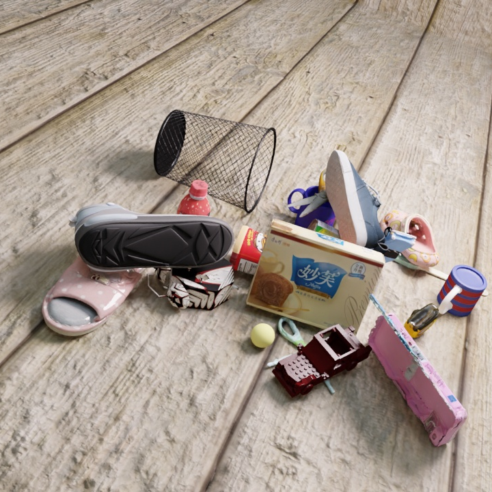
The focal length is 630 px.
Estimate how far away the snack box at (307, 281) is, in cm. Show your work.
Edge pixels: (260, 256), (373, 292)
Real size across the line of sight ≈ 20.7 cm
Apparent size = √((373 - 260)² + (292 - 256)²) = 119 px
Depth = focal length · real size / apparent size = 630 · 20.7 / 119 = 109.6 cm
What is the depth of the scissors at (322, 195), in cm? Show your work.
Edge pixels: (286, 206), (378, 193)
Real size across the line of sight ≈ 19.1 cm
Apparent size = √((378 - 286)² + (206 - 193)²) = 93 px
Depth = focal length · real size / apparent size = 630 · 19.1 / 93 = 129.4 cm
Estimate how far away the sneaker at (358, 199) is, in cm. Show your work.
Edge pixels: (338, 150), (369, 248)
Real size across the line of sight ≈ 20.4 cm
Apparent size = √((369 - 338)² + (248 - 150)²) = 103 px
Depth = focal length · real size / apparent size = 630 · 20.4 / 103 = 124.8 cm
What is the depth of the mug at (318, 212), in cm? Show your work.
Edge pixels: (288, 208), (332, 208)
Real size across the line of sight ≈ 9.4 cm
Apparent size = 332 - 288 = 44 px
Depth = focal length · real size / apparent size = 630 · 9.4 / 44 = 134.6 cm
